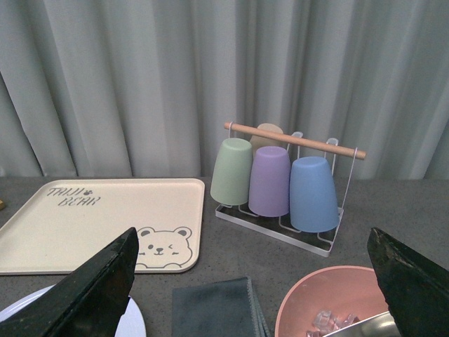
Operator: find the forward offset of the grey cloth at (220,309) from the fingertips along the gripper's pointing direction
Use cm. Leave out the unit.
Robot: 16.0
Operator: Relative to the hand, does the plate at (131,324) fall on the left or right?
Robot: left
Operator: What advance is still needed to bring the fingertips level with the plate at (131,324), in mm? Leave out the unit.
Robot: 130
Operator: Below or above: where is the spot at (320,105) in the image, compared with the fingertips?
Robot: above
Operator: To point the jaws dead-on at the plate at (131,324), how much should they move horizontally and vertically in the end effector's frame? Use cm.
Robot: left: 12.6, down: 27.2
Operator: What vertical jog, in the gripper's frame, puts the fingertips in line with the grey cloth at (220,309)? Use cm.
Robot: down: 28.4
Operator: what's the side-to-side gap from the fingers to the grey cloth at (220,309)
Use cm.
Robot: left: 1.4
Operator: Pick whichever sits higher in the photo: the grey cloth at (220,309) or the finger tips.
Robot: the finger tips
